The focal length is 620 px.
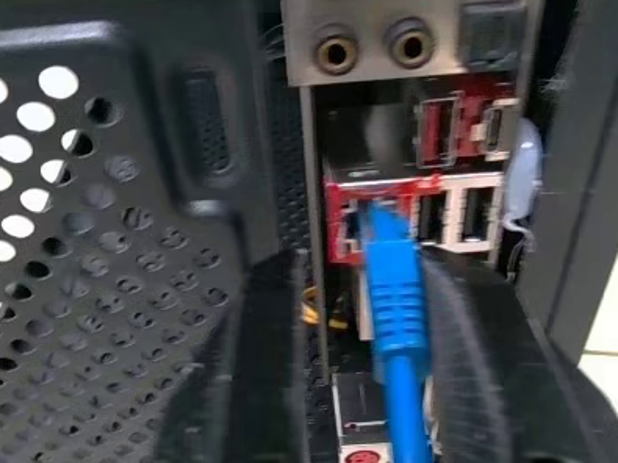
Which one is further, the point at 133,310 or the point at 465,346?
the point at 133,310

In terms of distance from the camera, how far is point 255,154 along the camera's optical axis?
0.326ft

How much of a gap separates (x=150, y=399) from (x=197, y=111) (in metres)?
0.07

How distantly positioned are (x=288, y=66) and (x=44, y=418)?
102 millimetres

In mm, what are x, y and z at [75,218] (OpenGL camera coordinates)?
(-40, 2, -106)

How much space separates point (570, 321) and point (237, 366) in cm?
9.3

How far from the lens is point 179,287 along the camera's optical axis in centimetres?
11.9

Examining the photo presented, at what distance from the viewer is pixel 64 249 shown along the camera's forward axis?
0.11 meters

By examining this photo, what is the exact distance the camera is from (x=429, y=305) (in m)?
0.09

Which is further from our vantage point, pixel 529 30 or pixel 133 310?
pixel 133 310

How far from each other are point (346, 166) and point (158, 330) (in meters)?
0.05

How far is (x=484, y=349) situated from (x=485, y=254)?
58mm

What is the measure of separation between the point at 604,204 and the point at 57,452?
0.444ft

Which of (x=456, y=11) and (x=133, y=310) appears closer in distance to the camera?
(x=456, y=11)

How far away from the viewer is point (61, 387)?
0.14m

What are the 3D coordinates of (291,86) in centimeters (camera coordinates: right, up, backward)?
(-0.3, 2.3, -9.6)

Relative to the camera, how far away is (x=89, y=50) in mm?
86

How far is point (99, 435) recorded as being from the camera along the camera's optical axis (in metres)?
0.15

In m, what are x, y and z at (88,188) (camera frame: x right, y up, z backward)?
(-0.037, 0.007, -0.102)

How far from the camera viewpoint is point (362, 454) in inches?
6.35

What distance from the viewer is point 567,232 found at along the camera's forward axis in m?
0.12
